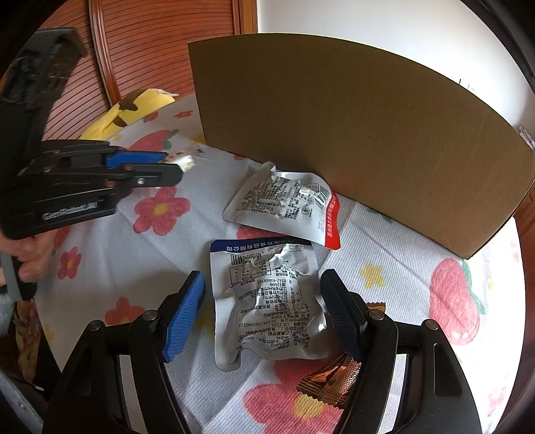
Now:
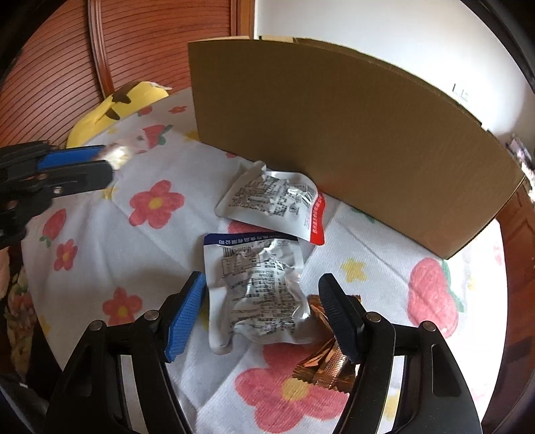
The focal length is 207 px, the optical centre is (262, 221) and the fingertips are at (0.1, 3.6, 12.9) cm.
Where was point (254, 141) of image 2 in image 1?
[261, 140]
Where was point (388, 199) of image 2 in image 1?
[404, 196]
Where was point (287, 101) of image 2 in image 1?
[292, 97]
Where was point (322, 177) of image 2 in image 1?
[335, 176]
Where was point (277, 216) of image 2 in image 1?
[288, 220]
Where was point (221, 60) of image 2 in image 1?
[222, 57]
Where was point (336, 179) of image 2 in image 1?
[349, 178]
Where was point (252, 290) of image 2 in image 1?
[262, 301]
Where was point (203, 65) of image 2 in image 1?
[204, 64]
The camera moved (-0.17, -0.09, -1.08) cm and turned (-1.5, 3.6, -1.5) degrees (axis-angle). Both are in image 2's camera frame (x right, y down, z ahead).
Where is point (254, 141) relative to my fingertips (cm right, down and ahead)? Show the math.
In image 1: (261, 140)
Lens distortion: small
Corrected for the turn = (261, 140) rotated by (1.5, -3.6, 1.5) degrees = (250, 133)
Parallax in y = 133 - 141 = -8 px, too small to triangulate
Depth ≈ 18.1 cm
Right of the camera ≈ -0.7 cm
Down from the camera ≈ -7.4 cm
Offset = (right, down, depth) - fingertips = (-0.7, -7.4, 18.1) - (0.1, 3.6, 12.9) = (-0.8, -11.0, 5.2) cm
Is that point where the fingertips would close? no
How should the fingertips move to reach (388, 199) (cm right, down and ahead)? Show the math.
In image 1: (404, 196)
Lens distortion: too large to triangulate
Depth ≈ 14.4 cm
Right of the camera ≈ 10.2 cm
Down from the camera ≈ -1.8 cm
Offset = (right, down, depth) - fingertips = (10.2, -1.8, 14.4) - (0.1, 3.6, 12.9) = (10.1, -5.4, 1.5) cm
Is that point where the fingertips would close? no
